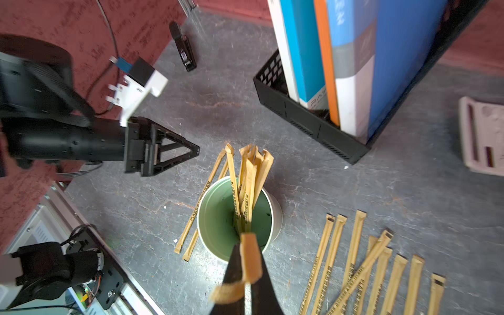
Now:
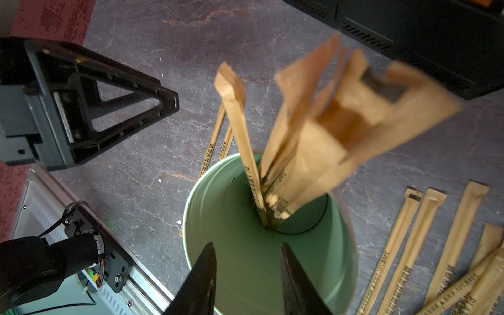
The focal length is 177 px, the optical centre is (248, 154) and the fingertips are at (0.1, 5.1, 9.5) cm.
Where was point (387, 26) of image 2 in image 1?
[308, 125]
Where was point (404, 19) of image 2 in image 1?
[314, 124]
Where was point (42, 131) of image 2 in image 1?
[146, 158]
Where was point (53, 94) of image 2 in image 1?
[155, 144]
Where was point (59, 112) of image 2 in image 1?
[155, 151]
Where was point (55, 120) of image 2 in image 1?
[153, 154]
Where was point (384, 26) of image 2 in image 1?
[307, 125]
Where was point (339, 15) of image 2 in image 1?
[287, 116]
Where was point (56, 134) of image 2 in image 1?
[150, 160]
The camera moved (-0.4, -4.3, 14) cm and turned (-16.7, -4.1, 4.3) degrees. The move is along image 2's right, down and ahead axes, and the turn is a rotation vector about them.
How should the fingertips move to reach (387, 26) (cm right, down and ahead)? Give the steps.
Same point in image 1: (308, 125)
Lens distortion: small
With the camera's turn undone = (308, 125) rotated by (16.7, 4.1, -4.3) degrees = (325, 60)
Disparity in x = 325 - 387 = -62 px
Pixels from centre = 325 - 248 = 77 px
Depth = (focal length · move right - pixels from centre · move ahead) / disparity = (177 · (-0.4) - 77 · 14) / (-62) = (-70.8 - 1078) / (-62) = -1148.8 / (-62) = 18.5 cm
Right of the camera ≈ 14.5 cm
Down from the camera ≈ -12.5 cm
Offset = (right, down, depth) - fingertips = (14.5, -12.5, 18.5) - (0.1, 5.1, 9.5) = (14.4, -17.6, 9.0) cm
Between the fingers? no
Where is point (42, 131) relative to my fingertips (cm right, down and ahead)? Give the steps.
Same point in image 1: (146, 158)
Lens distortion: small
With the camera's turn undone = (146, 158) rotated by (16.7, 4.1, -4.3) degrees = (158, 113)
Disparity in x = 158 - 42 = 116 px
Pixels from centre = 158 - 248 = -90 px
Depth = (focal length · move right - pixels from centre · move ahead) / disparity = (177 · (-0.4) - (-90) · 14) / 116 = (-70.8 - (-1260)) / 116 = 1189.2 / 116 = 10.3 cm
Right of the camera = (x - centre x) · depth / focal length = (42 - 248) · 10.3 / 177 = -12.0 cm
Down from the camera = (y - centre y) · depth / focal length = (131 - 154) · 10.3 / 177 = -1.3 cm
Offset = (right, down, depth) - fingertips = (-12.0, -1.3, 10.3) - (0.1, 5.1, 9.5) = (-12.1, -6.4, 0.8) cm
Between the fingers? no
